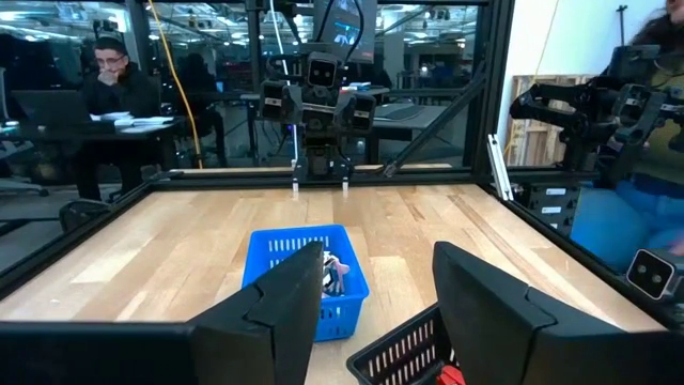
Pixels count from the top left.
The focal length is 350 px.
left/right distance from the fingertips to the black basket at <404, 358>
right 3.6 cm
If I'm looking through this camera, how far away is the black basket at <404, 358>?
27.3 cm
For the tool to point directly at the black basket at <404, 358>, does it move up or down in the camera picture?
down
